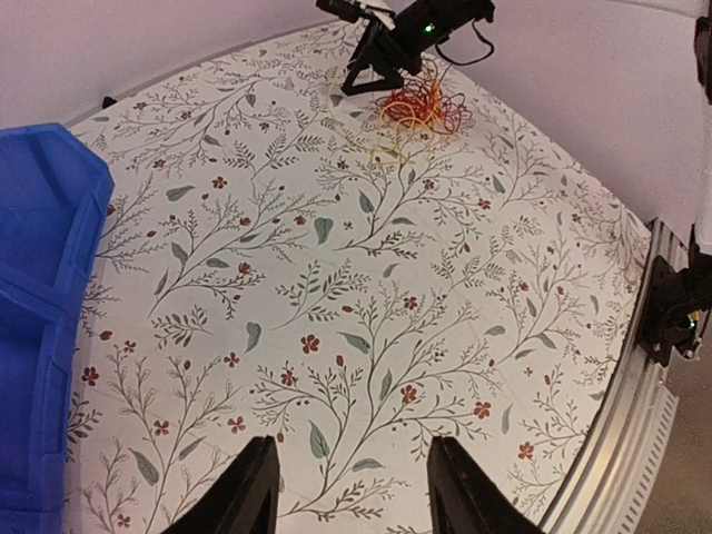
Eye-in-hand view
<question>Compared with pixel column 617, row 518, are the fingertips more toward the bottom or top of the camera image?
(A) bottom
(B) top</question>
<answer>B</answer>
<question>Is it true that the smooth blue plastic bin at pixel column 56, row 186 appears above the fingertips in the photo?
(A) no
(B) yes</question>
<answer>B</answer>
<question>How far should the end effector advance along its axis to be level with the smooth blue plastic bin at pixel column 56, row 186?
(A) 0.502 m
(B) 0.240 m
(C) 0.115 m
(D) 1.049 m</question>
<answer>B</answer>
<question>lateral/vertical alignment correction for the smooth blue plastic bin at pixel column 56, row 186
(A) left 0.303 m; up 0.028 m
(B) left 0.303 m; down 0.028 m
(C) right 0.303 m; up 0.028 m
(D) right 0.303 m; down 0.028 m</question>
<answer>A</answer>
